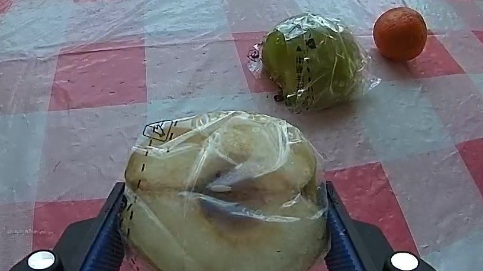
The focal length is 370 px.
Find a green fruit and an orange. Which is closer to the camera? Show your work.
Green fruit: pixel (312, 58), depth ≈ 18.2 cm
Orange: pixel (398, 28), depth ≈ 21.5 cm
Depths: 18.2 < 21.5
Closer to the camera: green fruit
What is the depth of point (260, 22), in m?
0.251
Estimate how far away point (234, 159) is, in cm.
10.6
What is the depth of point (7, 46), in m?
0.220
